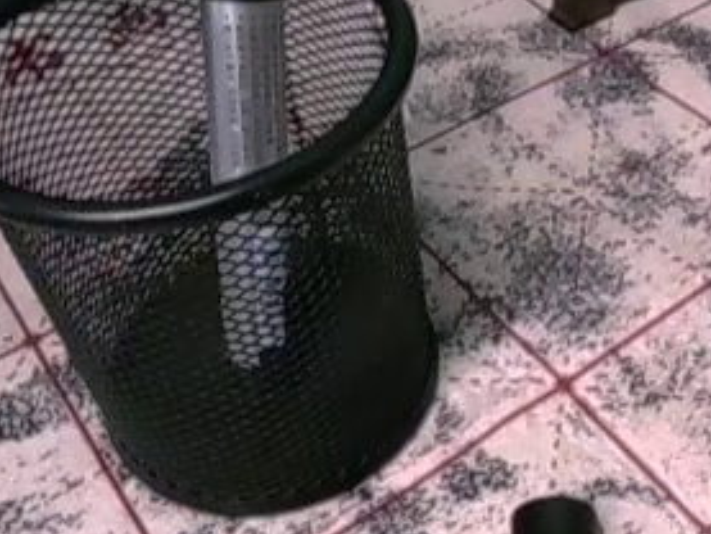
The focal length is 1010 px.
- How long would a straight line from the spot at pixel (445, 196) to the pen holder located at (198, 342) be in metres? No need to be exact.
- 0.12 m
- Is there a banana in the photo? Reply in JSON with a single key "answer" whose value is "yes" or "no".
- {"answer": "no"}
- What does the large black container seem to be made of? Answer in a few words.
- Black metal mesh
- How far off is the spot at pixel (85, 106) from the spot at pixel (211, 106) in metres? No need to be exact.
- 0.04 m
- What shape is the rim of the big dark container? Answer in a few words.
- Round, like a ring
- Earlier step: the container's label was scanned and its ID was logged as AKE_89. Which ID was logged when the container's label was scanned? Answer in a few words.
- AKE_89
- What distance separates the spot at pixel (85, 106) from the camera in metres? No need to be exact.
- 0.24 m
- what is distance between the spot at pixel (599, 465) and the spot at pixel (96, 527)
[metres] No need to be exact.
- 0.12 m
